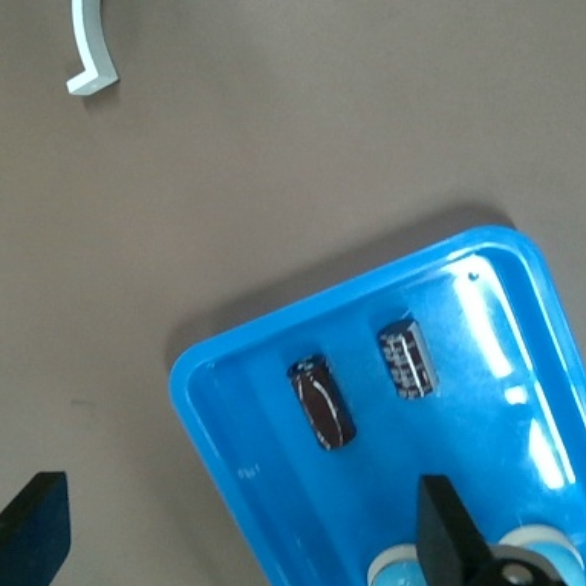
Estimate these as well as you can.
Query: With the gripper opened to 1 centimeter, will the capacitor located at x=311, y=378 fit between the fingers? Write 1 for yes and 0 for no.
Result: 0
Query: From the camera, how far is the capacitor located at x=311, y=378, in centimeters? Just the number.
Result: 40.4
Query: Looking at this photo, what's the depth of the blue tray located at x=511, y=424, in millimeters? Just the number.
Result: 426
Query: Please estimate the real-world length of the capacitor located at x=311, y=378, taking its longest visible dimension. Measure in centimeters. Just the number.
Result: 6.6
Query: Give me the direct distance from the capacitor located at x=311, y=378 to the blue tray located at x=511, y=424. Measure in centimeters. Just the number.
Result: 15.2
